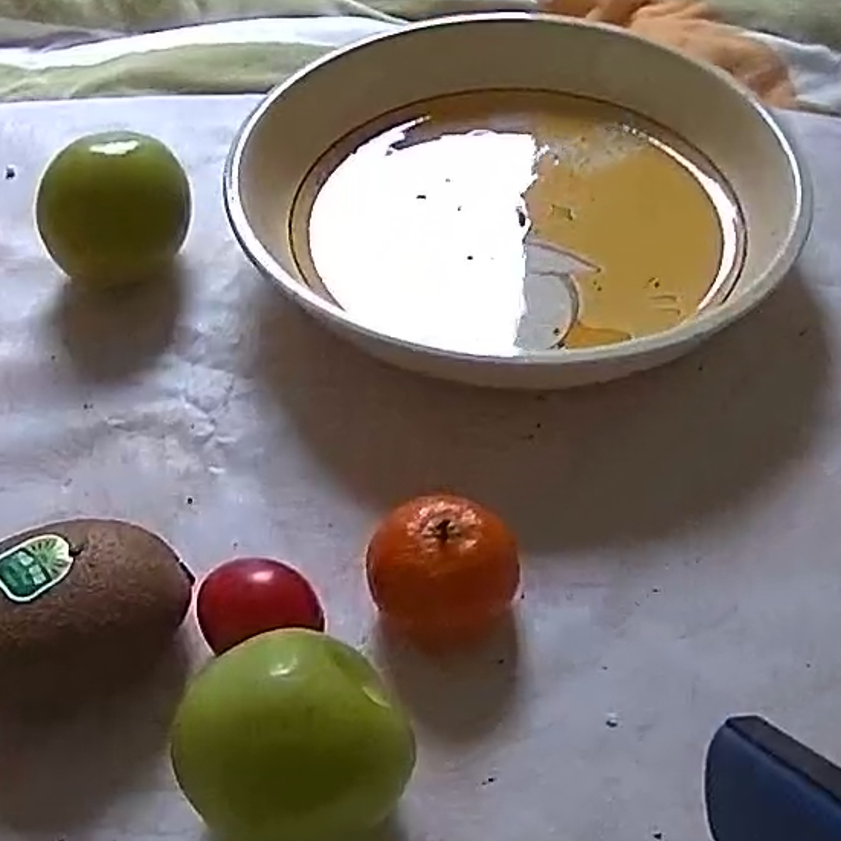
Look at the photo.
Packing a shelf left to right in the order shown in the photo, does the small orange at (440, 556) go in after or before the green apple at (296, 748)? after
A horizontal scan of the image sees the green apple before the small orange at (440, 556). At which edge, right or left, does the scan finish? right
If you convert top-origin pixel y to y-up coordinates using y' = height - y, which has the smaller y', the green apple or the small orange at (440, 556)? the green apple
